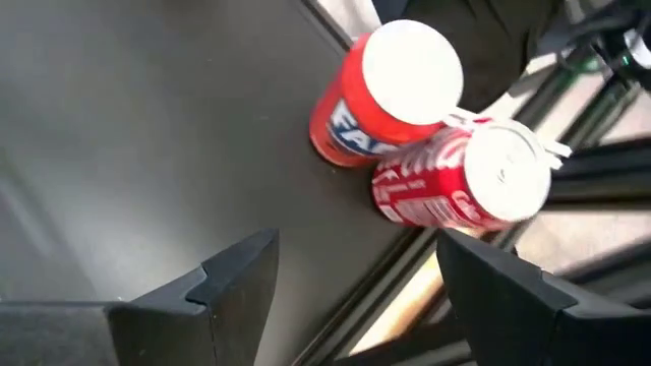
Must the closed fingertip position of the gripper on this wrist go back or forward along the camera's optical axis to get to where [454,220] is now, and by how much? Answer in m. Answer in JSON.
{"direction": "forward", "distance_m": 0.078}

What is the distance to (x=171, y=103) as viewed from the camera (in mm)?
248

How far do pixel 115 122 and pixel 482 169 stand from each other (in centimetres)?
24.6

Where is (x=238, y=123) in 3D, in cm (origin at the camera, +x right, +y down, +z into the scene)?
(-7.1, -5.0, 26.0)

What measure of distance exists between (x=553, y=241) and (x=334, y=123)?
251 mm

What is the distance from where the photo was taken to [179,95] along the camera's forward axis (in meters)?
0.250

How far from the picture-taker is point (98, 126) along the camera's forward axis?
0.765ft

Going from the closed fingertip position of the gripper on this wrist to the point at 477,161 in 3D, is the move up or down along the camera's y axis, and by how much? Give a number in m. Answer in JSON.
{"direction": "up", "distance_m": 0.032}

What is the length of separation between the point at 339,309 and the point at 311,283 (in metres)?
0.032

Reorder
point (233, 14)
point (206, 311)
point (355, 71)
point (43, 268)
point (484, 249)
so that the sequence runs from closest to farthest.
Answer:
point (206, 311) → point (484, 249) → point (355, 71) → point (43, 268) → point (233, 14)

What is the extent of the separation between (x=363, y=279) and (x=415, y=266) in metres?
0.044

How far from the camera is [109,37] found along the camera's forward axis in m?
0.240

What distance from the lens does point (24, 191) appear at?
0.717ft

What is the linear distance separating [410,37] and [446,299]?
0.216 metres

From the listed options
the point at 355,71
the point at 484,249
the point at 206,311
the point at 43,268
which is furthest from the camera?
the point at 43,268

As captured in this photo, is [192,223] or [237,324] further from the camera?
[192,223]

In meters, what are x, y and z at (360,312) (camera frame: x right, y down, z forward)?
(0.025, 0.100, 0.260)

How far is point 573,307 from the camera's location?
5.8 cm

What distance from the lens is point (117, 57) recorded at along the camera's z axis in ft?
0.789

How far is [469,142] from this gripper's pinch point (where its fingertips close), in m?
0.097

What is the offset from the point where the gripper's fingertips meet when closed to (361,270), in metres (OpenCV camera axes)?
(0.017, 0.052, 0.166)

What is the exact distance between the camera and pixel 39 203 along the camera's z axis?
0.220m

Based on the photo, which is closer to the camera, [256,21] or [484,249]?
[484,249]

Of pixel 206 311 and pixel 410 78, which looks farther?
pixel 410 78

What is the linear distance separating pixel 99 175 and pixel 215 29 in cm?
14.0

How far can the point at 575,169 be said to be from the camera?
192 mm

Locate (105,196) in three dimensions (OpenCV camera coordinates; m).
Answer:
(-0.158, 0.007, 0.231)
